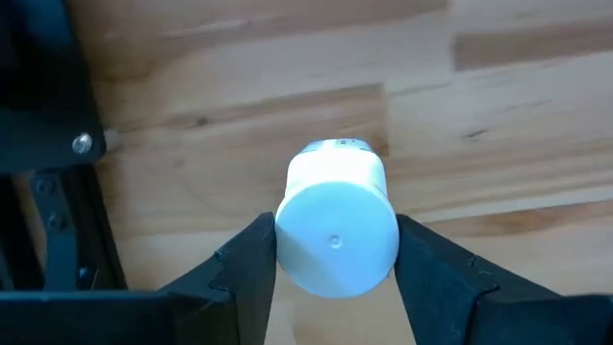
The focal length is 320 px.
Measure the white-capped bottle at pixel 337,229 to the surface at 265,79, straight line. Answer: I get 121 mm.
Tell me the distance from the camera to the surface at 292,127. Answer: Approximately 193 mm.
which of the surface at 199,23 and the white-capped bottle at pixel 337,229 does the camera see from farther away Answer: The surface at 199,23, I'd say.
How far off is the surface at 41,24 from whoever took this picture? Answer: Roughly 164 mm.
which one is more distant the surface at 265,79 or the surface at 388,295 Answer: The surface at 388,295 is more distant.
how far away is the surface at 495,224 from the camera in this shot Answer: About 202 mm.
